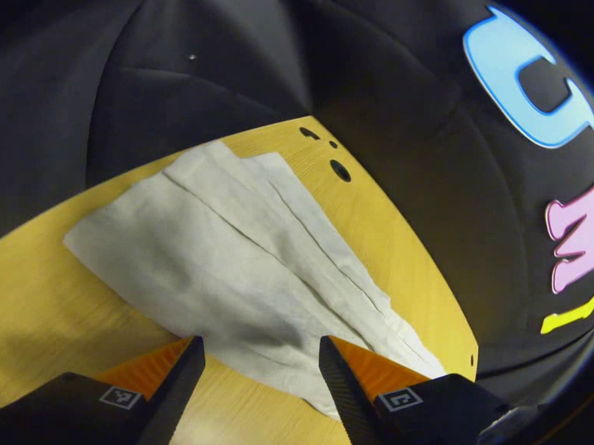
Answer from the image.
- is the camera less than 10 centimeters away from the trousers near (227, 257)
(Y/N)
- N
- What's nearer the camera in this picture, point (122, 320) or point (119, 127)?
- point (122, 320)
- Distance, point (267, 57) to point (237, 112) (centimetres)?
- 17.2 centimeters
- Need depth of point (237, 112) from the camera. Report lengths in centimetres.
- 52.4 centimeters
